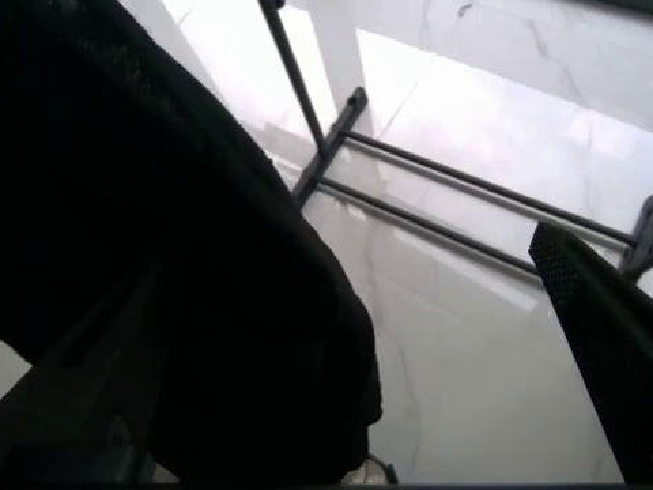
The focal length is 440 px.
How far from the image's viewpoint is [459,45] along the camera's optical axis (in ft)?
3.706

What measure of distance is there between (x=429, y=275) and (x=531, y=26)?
0.703 m

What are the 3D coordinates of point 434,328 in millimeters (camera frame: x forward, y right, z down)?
(913, 225, 173)

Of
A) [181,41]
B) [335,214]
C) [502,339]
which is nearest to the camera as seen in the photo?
[502,339]

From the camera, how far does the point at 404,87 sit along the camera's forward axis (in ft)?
3.678

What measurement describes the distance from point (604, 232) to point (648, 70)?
0.431 meters

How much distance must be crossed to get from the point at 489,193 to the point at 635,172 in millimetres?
308

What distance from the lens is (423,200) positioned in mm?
1012

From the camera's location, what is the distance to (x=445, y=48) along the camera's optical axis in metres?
1.134

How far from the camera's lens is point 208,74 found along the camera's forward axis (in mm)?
1265

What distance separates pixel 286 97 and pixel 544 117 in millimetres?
645

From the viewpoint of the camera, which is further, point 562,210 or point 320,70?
point 320,70

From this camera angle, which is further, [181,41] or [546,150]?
[181,41]

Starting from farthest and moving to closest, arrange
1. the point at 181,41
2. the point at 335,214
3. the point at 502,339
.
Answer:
1. the point at 181,41
2. the point at 335,214
3. the point at 502,339

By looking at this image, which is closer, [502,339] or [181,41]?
[502,339]

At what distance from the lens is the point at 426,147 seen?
41.48 inches

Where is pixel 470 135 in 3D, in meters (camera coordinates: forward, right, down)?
(1.041, 0.341, -0.260)

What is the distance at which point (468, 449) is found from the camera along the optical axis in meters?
0.828

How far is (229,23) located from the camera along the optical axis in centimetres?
131.7

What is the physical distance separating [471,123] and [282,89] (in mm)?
505

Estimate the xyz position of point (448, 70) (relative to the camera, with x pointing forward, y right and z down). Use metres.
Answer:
(1.112, 0.309, -0.443)

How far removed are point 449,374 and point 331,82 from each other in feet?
2.583

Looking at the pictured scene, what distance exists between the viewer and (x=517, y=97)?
104.8 cm
